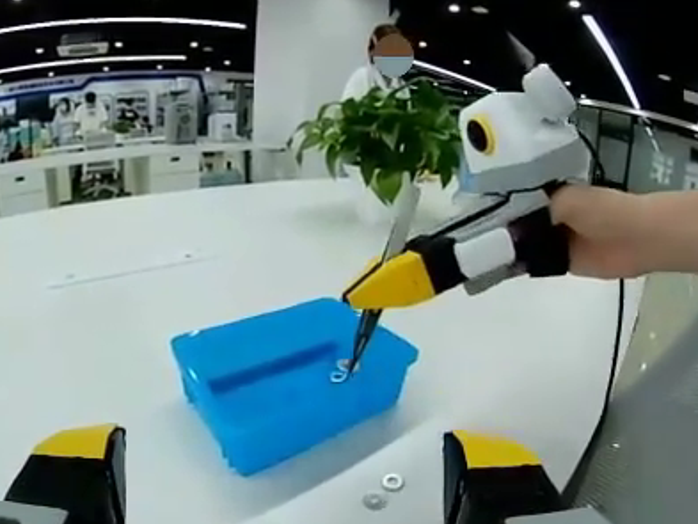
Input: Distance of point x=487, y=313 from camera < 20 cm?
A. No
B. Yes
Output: A
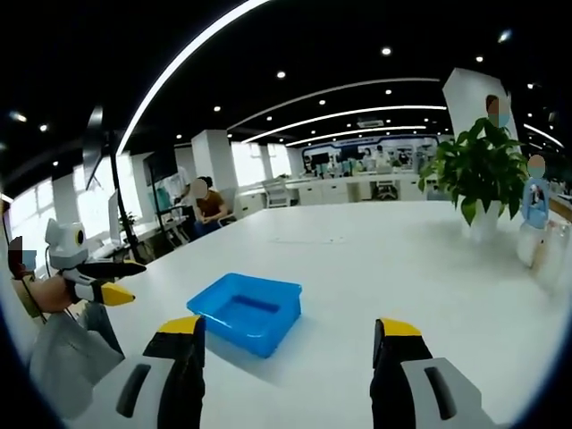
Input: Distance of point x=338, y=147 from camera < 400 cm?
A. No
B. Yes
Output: A
